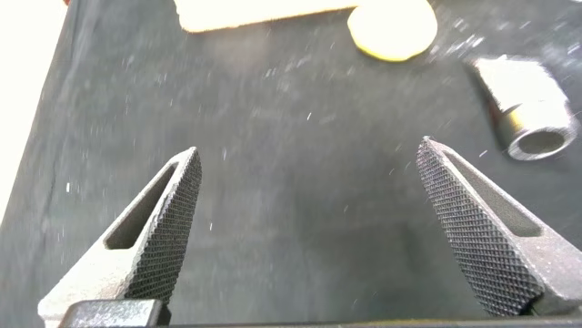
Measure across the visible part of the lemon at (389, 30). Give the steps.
Physical span ≈ 9.1 cm
Opposite edges: (349, 30), (436, 30)
Span in pixels = 436 − 349 = 87 px
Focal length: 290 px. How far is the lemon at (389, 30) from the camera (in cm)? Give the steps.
Distance = focal length × physical span ÷ span in pixels = 290 × 9.1 ÷ 87 = 30.3 cm
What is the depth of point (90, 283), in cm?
6.8
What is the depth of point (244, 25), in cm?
39.0
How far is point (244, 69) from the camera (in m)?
0.355
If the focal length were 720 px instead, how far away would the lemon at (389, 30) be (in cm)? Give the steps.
Distance = focal length × physical span ÷ span in pixels = 720 × 9.1 ÷ 87 = 75.3 cm
